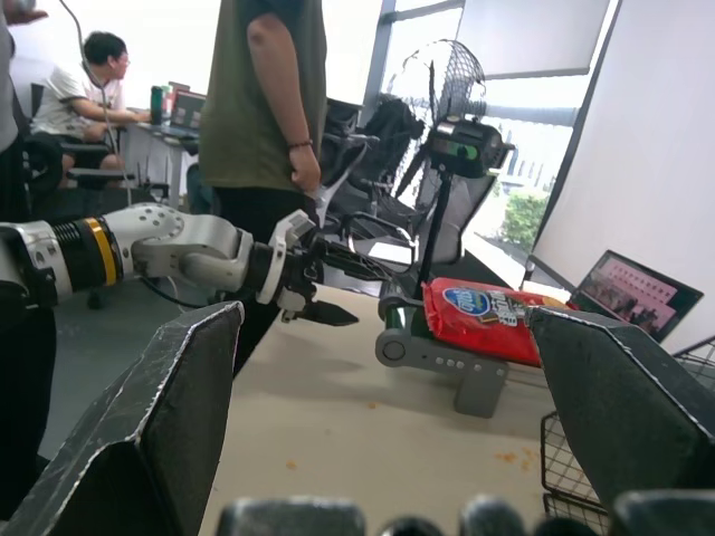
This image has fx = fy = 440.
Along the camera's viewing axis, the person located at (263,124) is 94.7 cm out.
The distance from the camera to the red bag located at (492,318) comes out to 46.2 cm.
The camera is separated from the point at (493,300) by 49.3 cm.
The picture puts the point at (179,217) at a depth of 40.1 cm.
